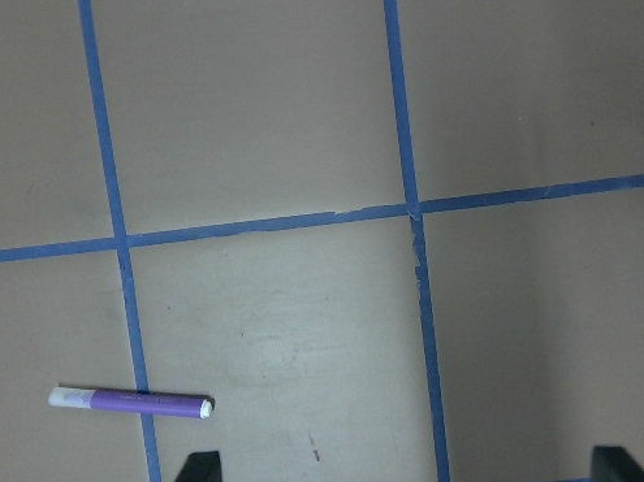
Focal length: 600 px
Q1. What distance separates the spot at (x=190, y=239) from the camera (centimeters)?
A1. Maybe 49.7cm.

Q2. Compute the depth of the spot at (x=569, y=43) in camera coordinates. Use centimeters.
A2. Approximately 45.4cm.

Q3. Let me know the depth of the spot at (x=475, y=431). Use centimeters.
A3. Looks like 48.5cm.

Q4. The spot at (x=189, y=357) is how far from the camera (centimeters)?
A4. Approximately 50.5cm.

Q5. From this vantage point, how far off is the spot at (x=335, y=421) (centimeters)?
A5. It's roughly 49.7cm from the lens.

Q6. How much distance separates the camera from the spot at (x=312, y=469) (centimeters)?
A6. 50.2cm.

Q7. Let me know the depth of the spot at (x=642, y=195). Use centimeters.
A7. Estimated at 45.6cm.

